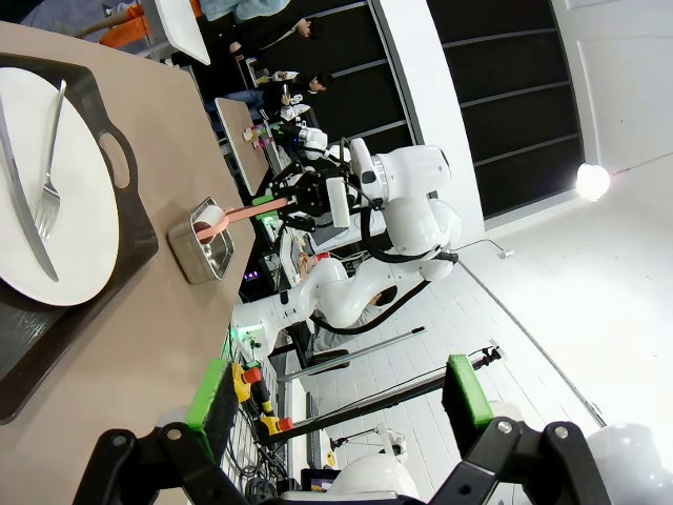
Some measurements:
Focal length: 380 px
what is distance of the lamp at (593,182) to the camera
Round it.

approx. 104 inches

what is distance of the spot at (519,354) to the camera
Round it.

approx. 120 inches

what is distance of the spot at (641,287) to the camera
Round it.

approx. 118 inches

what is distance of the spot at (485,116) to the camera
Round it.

approx. 192 inches

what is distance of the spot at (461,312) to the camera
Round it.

approx. 156 inches

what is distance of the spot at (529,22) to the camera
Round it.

approx. 173 inches

